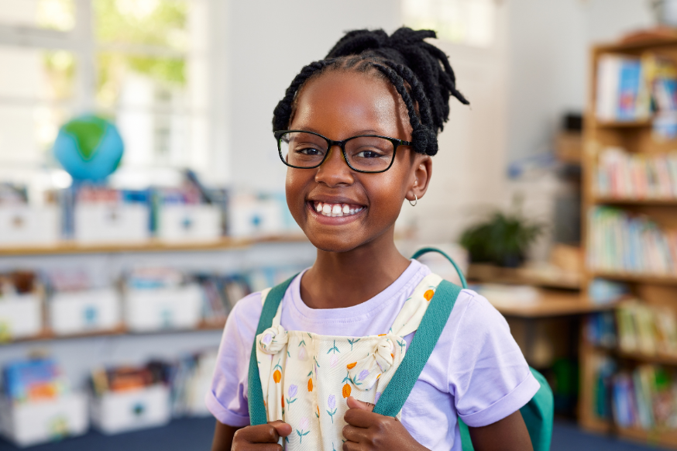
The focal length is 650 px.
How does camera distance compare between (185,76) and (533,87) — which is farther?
(533,87)

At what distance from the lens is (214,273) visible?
383cm

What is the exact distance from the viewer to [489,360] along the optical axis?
88 centimetres

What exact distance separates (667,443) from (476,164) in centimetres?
234

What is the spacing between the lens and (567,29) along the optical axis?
528 centimetres

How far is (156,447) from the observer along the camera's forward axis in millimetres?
3104

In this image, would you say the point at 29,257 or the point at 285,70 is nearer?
the point at 29,257

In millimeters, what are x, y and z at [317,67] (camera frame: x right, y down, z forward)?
(-29, -224, 922)

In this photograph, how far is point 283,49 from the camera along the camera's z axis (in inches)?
166

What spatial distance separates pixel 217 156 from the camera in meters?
4.21

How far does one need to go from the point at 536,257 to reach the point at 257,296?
4.03 meters

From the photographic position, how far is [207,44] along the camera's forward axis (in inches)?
163

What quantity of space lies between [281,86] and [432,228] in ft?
4.83

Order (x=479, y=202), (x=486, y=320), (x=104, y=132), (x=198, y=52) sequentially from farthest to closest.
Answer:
(x=479, y=202), (x=198, y=52), (x=104, y=132), (x=486, y=320)

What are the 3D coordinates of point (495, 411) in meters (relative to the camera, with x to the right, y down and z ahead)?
(0.21, 0.25, 0.87)

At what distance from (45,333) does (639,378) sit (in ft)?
10.0

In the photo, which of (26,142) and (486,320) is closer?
(486,320)

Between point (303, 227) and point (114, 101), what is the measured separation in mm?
3380

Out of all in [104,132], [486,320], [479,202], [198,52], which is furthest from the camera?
[479,202]

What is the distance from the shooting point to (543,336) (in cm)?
373

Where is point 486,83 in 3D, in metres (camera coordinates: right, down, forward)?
(1.12, -1.08, 4.93)

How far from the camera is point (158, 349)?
3.70m

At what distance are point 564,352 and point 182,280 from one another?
2.26 meters
